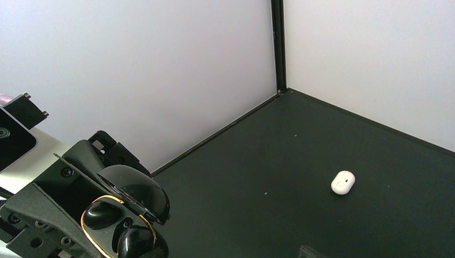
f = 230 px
narrower than 4 cm, the glossy black earbud @ (101, 214)? Yes or no?
=> yes
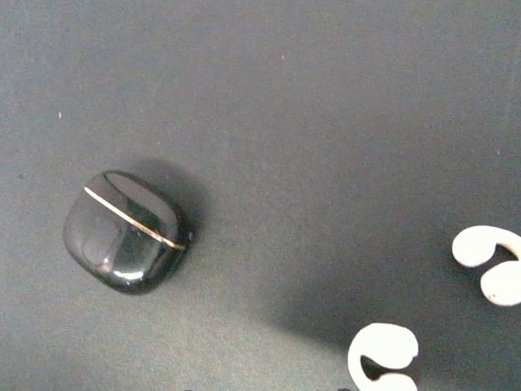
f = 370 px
narrower than 2 cm, the glossy black case @ (119, 250)? Yes or no?
=> no
